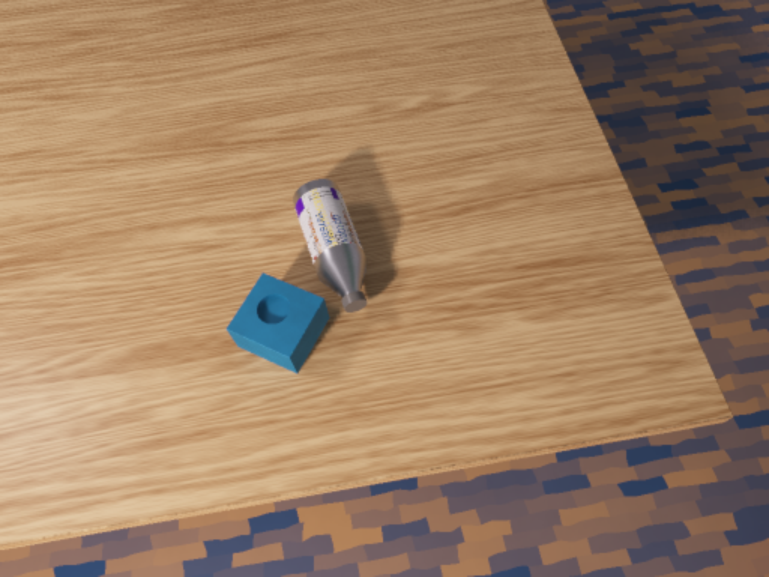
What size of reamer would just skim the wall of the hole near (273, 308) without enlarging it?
4.1 cm

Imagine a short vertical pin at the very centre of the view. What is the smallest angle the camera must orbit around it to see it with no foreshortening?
62°

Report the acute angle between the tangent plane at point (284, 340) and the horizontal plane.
0°

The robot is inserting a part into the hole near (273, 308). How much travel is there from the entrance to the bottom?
1.0 cm

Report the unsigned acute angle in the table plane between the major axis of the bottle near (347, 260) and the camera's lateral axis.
71°

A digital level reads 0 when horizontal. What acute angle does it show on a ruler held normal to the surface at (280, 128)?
90°

